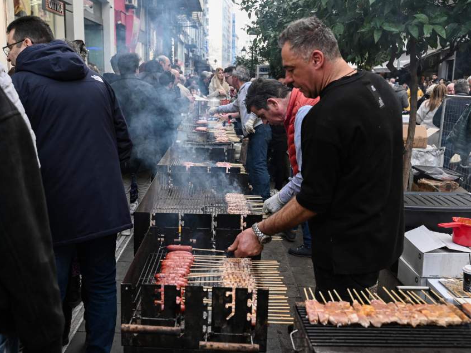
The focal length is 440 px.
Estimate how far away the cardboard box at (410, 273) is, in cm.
422.3
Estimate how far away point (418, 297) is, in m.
2.975
